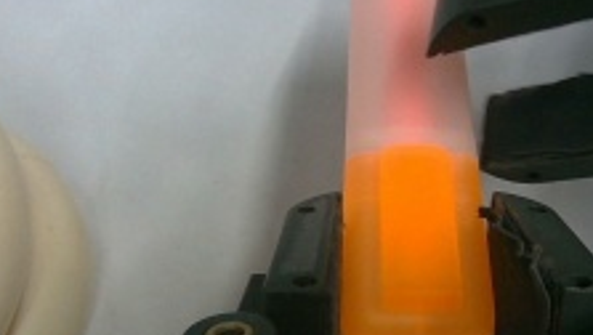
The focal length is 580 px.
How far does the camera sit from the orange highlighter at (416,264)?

Somewhere near 8.1 centimeters.

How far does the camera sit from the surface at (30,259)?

Somewhere near 13.5 centimeters.

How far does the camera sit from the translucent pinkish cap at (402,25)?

Somewhere near 11.0 centimeters.

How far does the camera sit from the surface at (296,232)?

Somewhere near 8.5 centimeters.

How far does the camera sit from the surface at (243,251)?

Somewhere near 17.1 centimeters.

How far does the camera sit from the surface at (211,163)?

Somewhere near 18.4 centimeters.

